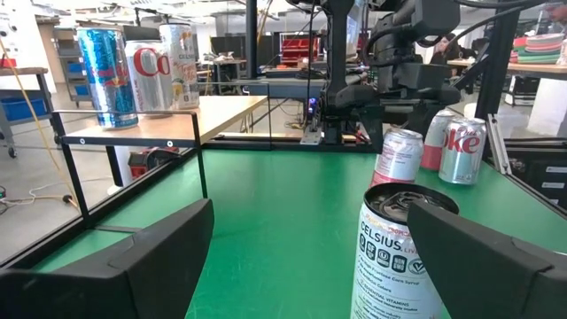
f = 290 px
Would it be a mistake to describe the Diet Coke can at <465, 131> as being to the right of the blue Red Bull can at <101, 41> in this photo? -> no
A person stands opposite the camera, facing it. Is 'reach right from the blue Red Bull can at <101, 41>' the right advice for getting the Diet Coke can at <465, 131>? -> no
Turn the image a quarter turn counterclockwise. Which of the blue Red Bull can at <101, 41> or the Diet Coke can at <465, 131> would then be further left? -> the blue Red Bull can
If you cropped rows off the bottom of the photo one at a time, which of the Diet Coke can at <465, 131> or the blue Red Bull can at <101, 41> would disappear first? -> the Diet Coke can
